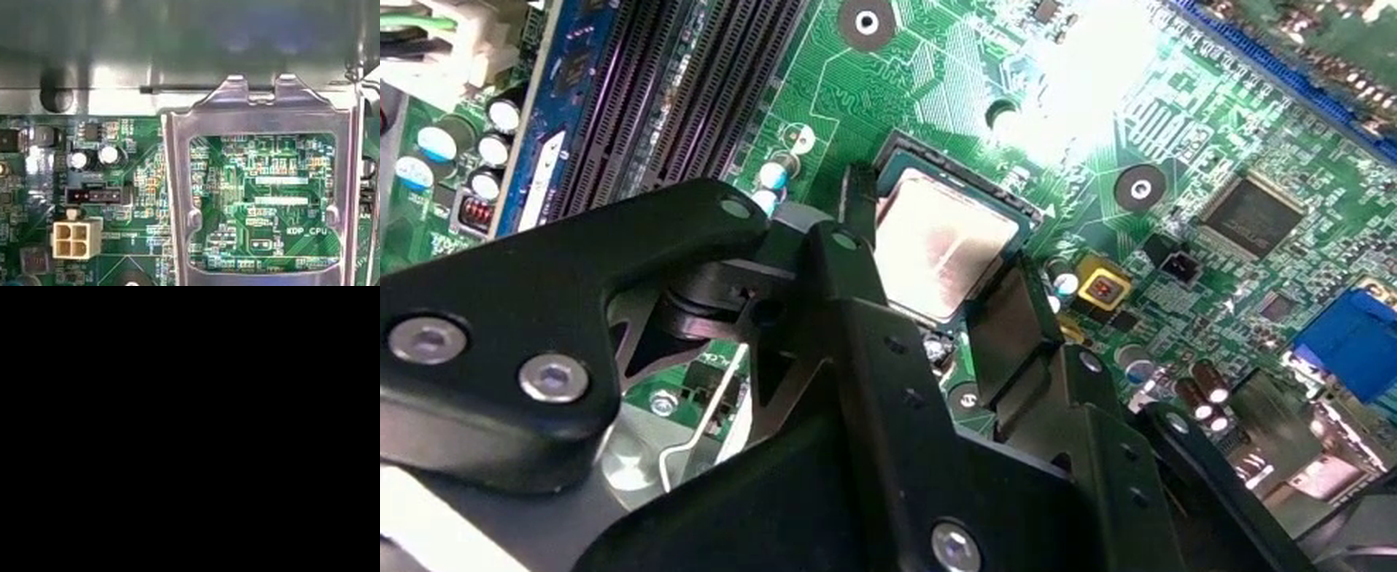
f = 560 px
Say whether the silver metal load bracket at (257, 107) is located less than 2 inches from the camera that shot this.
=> No
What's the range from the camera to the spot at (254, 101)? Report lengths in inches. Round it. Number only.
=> 5
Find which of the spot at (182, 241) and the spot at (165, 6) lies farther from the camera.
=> spot at (182, 241)
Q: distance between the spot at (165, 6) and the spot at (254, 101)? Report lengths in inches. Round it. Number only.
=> 2
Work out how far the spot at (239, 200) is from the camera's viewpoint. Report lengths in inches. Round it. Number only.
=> 6
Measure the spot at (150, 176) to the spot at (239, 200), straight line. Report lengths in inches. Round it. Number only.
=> 1
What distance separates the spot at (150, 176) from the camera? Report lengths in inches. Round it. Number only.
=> 6
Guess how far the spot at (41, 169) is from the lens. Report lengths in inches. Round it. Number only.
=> 6
